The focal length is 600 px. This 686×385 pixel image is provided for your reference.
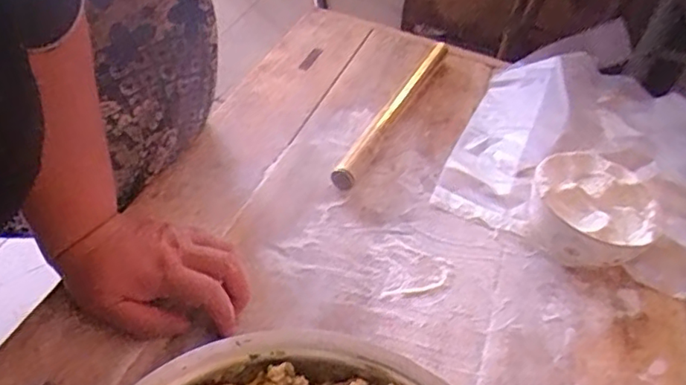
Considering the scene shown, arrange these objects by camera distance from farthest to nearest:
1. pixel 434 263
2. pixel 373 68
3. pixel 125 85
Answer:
pixel 373 68
pixel 434 263
pixel 125 85

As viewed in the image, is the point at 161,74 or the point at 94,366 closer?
the point at 94,366

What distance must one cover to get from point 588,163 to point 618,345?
17.3cm

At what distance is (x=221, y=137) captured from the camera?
0.632m

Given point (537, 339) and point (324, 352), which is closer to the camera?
point (324, 352)

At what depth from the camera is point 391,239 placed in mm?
556

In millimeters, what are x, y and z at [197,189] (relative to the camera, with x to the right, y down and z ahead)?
(-137, -2, 563)

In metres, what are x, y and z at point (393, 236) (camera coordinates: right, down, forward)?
(0.047, 0.041, 0.558)

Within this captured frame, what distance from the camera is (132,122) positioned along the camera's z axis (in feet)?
1.669

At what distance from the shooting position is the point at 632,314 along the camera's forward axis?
52.8 centimetres

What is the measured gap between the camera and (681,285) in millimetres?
551

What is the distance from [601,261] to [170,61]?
1.341ft

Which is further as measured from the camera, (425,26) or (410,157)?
(425,26)

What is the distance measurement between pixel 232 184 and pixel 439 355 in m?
0.251

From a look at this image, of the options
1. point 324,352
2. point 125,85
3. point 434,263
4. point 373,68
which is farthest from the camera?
point 373,68

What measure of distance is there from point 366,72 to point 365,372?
1.514ft

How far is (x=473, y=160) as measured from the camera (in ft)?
2.124

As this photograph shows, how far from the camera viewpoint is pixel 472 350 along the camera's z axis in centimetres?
47.8

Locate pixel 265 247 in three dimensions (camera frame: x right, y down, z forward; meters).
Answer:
(-0.067, 0.048, 0.522)

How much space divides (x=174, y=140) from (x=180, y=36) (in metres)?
0.101

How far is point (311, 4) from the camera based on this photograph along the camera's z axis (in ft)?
4.977

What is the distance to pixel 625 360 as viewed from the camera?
0.490 meters

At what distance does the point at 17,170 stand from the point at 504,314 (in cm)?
39.9
